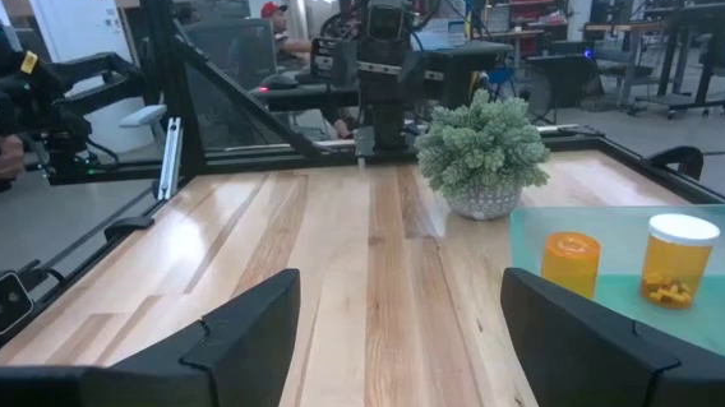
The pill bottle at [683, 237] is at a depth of 31.8 centimeters.
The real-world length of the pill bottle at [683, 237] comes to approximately 7.7 centimeters.
